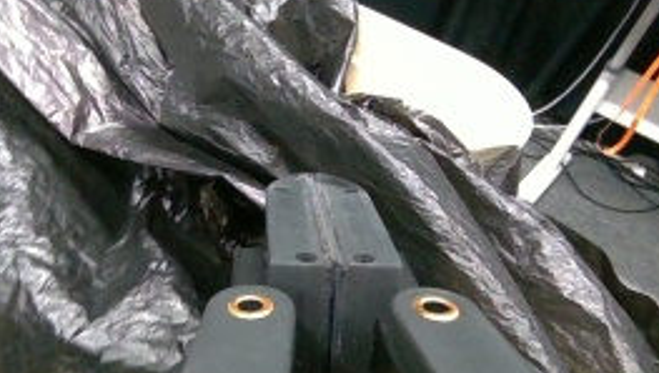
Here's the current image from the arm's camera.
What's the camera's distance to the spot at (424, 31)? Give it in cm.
202.6 cm.
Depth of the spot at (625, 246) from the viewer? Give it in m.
1.636 m.
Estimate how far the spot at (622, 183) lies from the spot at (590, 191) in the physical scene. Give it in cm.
14.9 cm.
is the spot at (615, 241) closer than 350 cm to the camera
Yes.
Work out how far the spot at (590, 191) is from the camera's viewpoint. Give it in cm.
179.9 cm.
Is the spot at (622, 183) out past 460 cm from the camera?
No.
